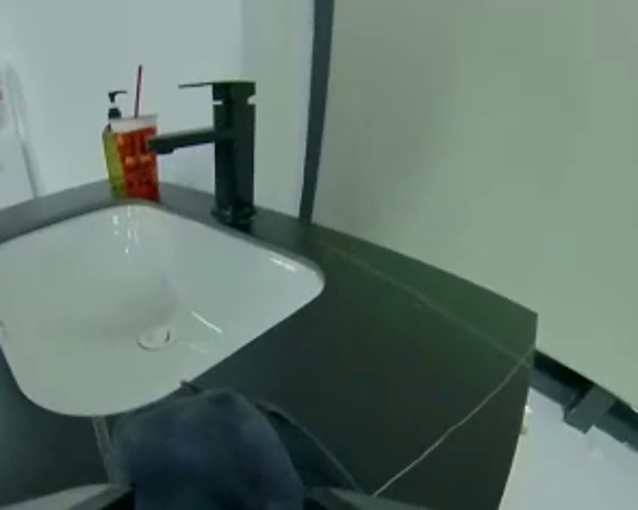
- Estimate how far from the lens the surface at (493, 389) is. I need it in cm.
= 21.9
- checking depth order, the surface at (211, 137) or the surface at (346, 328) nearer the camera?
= surface at (346, 328)
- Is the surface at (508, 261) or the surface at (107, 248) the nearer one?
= surface at (107, 248)
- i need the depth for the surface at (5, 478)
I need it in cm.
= 8.5
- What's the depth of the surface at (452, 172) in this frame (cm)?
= 63.2
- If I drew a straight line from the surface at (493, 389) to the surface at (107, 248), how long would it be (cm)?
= 50.0
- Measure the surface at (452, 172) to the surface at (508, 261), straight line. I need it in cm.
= 19.1
